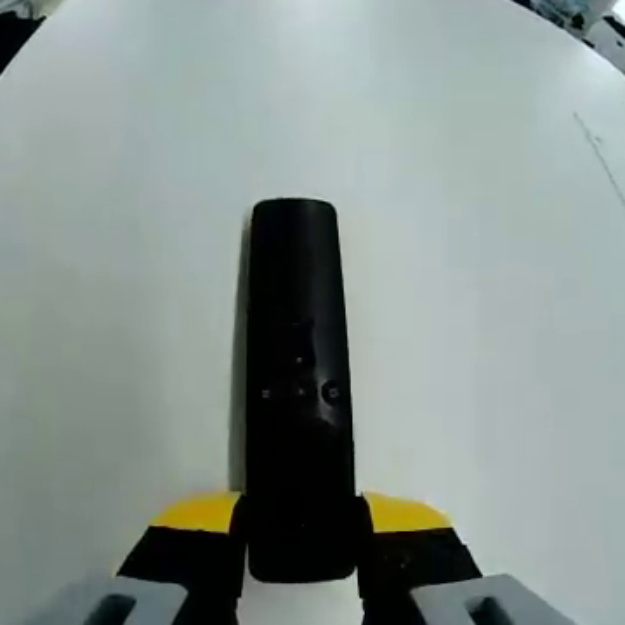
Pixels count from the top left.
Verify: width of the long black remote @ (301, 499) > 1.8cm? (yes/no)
yes
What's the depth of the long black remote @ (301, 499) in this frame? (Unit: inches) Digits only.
4.5
